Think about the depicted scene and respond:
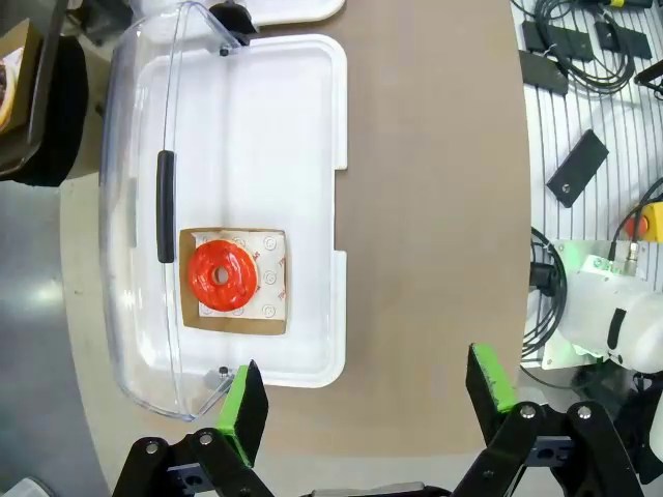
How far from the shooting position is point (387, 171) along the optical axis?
468 millimetres

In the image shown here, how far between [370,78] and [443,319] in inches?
13.25

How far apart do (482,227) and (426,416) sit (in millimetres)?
277

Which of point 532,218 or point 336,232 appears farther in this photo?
point 532,218

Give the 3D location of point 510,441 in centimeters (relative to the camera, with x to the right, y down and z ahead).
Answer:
(4.6, 4.6, 7.8)

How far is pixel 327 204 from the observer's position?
44.9 cm

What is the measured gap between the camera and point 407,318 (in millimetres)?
482

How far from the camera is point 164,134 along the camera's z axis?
1.414 feet

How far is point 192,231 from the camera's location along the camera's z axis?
443mm

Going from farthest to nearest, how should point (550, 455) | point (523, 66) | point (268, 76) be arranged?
point (523, 66)
point (268, 76)
point (550, 455)

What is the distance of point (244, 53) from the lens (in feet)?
1.418

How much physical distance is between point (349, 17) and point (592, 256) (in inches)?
23.43

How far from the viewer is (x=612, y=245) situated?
586 millimetres

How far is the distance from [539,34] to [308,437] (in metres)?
0.805

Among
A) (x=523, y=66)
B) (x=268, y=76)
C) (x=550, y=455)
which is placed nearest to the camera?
(x=550, y=455)

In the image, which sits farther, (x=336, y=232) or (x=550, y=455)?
(x=336, y=232)

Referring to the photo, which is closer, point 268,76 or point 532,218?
point 268,76

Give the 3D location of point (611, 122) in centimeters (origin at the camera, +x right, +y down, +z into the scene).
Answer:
(55.8, -26.0, 54.4)

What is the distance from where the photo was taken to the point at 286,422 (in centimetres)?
48.8

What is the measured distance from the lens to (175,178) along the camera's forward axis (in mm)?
442

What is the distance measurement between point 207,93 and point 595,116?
2.226 ft

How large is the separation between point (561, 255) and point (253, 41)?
625mm

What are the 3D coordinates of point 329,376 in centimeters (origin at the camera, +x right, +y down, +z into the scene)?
(0.7, 15.2, 46.2)
